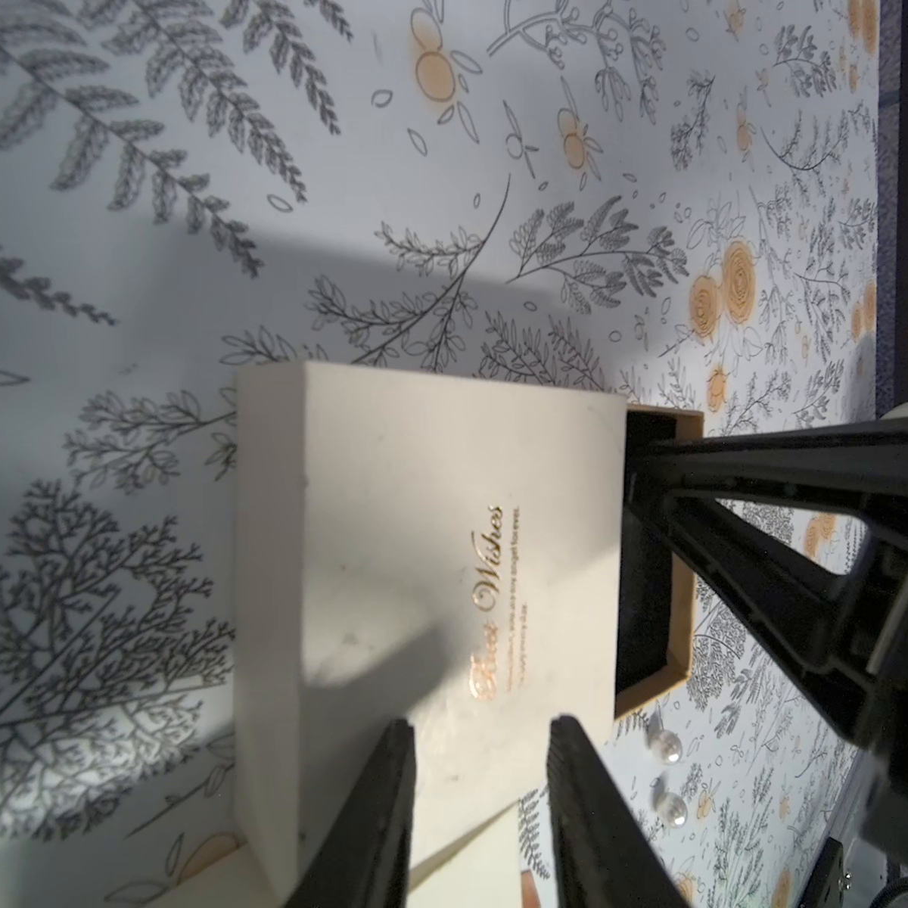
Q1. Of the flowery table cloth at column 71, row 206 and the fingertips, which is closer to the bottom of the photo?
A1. The fingertips are closer to the bottom edge than the flowery table cloth at column 71, row 206.

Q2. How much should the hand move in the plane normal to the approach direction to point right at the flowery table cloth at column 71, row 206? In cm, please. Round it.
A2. You'd move 7 cm left and 8 cm up.

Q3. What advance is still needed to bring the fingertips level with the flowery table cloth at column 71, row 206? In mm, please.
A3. Something like 34 mm.

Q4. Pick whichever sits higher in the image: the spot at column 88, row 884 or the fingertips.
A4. In the image, the fingertips appear higher than the spot at column 88, row 884.

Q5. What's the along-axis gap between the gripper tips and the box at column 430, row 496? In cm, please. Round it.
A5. Estimated 2 cm.

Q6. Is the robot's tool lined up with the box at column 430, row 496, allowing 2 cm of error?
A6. No

